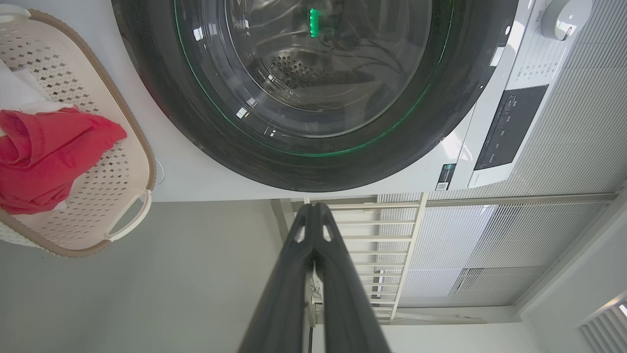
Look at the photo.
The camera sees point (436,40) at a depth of 31.5 centimetres.
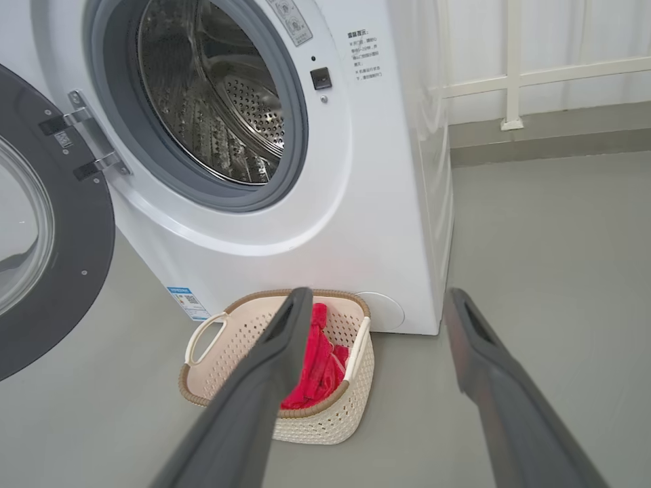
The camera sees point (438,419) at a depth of 50.9 centimetres.
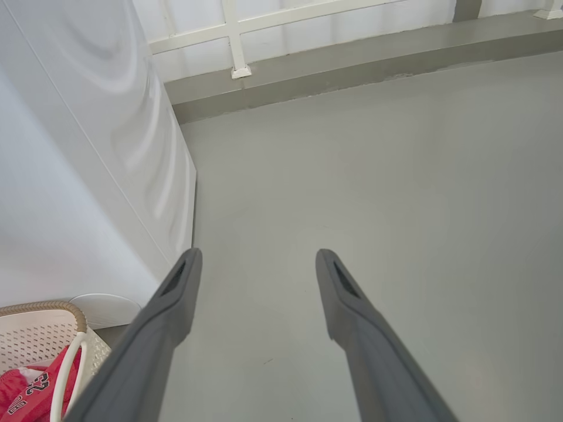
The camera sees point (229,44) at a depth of 110.3 centimetres.
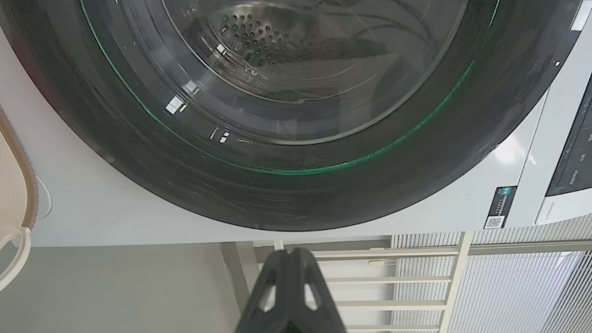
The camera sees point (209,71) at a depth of 43.3 centimetres.
